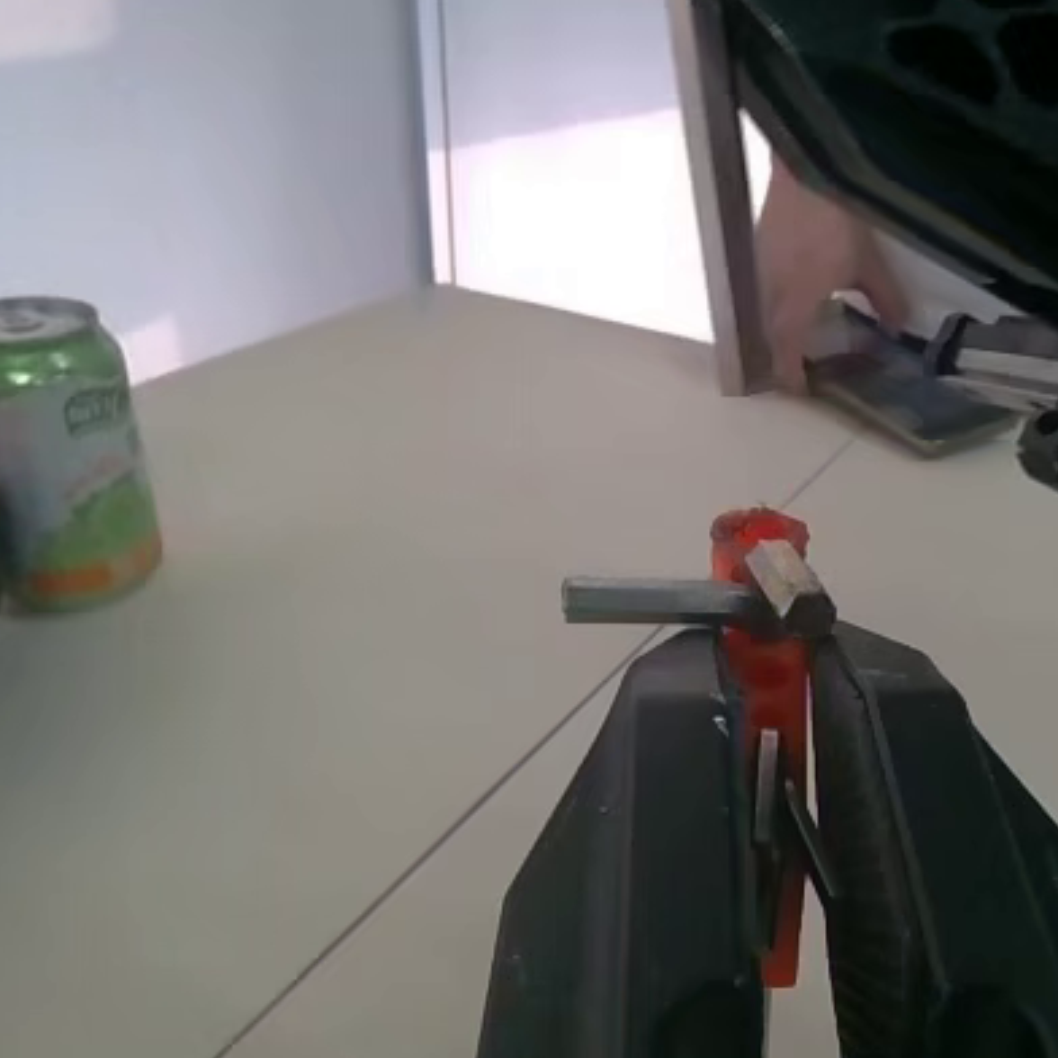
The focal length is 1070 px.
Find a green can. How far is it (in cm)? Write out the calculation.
Pixel: (31, 379)
Endpoints: (12, 301), (88, 604)
Span in the image = √((88 - 12)² + (604 - 301)²) = 312 px
Physical span ≈ 12.4 cm
Depth = focal length · physical span / span in the image = 1070 · 12.4 / 312 = 42.5 cm
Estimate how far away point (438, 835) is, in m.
0.332
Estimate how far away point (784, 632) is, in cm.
9.2
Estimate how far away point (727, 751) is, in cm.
7.3
